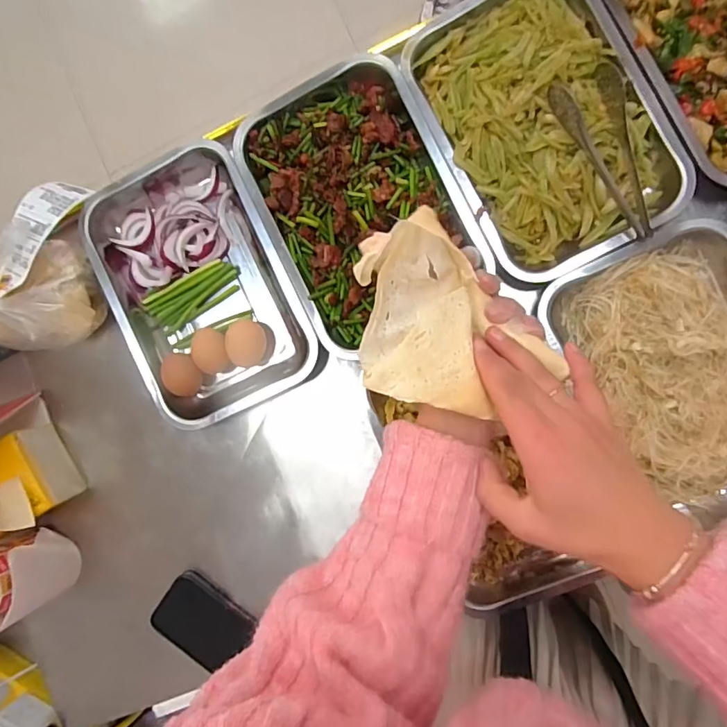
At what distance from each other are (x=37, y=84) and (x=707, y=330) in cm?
187.0

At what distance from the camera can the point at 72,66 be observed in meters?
1.339

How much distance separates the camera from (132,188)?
0.617 metres

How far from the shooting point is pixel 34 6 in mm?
1487

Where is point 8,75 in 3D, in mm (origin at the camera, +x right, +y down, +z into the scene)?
(-1069, -867, 1513)

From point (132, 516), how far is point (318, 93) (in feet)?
1.811

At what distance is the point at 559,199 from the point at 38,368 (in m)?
0.652

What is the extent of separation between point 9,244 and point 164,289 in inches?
6.72

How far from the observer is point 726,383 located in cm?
50.6

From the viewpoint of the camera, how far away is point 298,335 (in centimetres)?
58.5

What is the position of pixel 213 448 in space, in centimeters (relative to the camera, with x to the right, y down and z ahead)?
(-18.2, 10.3, 60.8)

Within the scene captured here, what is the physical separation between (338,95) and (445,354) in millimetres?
385

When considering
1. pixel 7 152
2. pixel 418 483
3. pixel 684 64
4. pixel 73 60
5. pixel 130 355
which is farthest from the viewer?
pixel 7 152

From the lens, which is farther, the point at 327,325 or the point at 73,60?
the point at 73,60

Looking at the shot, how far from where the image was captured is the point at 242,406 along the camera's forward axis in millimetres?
589

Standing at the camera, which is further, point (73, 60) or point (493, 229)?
point (73, 60)

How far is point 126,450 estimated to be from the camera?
0.625 m

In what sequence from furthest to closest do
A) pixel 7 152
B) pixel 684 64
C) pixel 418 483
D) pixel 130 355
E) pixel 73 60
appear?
1. pixel 7 152
2. pixel 73 60
3. pixel 130 355
4. pixel 684 64
5. pixel 418 483

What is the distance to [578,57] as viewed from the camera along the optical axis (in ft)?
1.641

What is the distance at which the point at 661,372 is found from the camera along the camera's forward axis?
1.727ft

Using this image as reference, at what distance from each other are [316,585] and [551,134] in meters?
0.471

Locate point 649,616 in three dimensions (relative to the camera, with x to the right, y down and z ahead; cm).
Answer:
(16.2, 14.3, 28.5)

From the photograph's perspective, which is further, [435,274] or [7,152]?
[7,152]
